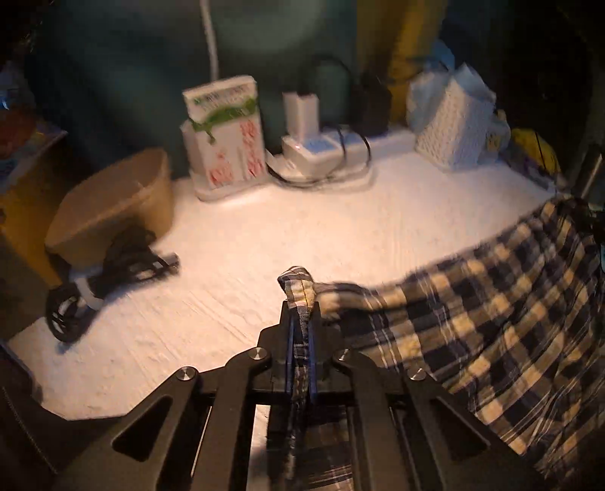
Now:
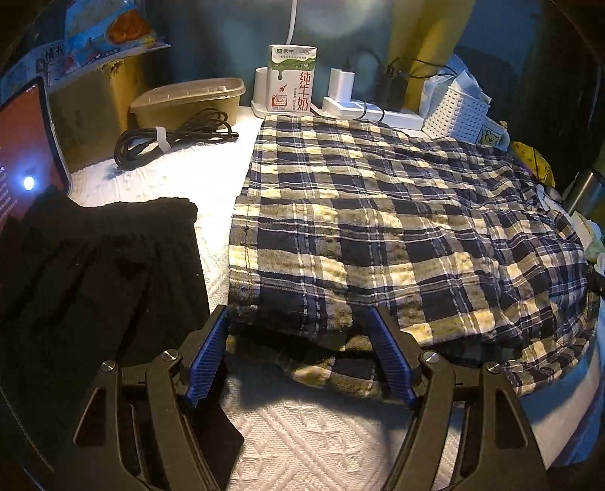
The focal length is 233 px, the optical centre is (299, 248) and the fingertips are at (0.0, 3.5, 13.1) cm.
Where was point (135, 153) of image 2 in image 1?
[70, 316]
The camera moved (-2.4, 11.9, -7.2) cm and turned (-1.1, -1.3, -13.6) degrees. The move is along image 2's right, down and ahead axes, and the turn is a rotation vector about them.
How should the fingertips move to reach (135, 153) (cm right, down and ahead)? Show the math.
Match in image 1: (70, 316)
Lens distortion: too large to triangulate
Estimated depth ~ 20.3 cm
Right of the camera ~ -19.0 cm
Down from the camera ~ -11.0 cm
Offset = (right, down, depth) - fingertips = (-19.0, -11.0, 20.3) - (0.0, 3.5, 13.1) = (-19.0, -14.5, 7.2) cm
Between the fingers? no
